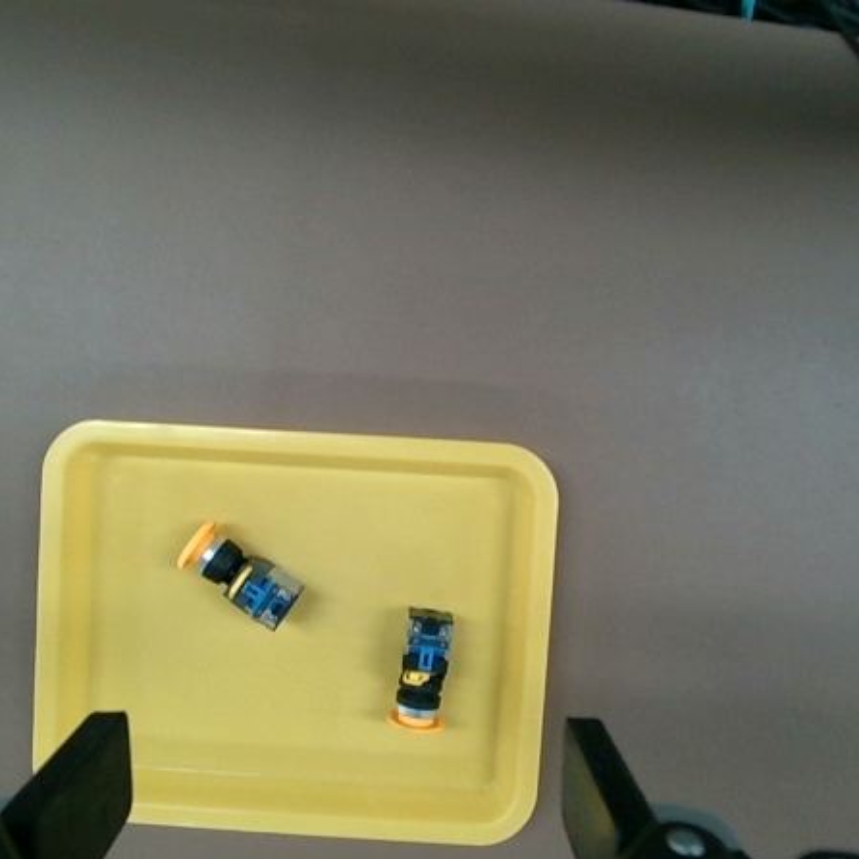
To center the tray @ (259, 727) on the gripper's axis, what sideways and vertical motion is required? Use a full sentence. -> Aligning the claw with the tray @ (259, 727) in gripper coordinates takes 85 mm to the left and 159 mm down.
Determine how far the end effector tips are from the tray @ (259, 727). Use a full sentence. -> Measured from the fingertips, the tray is 377 mm away.
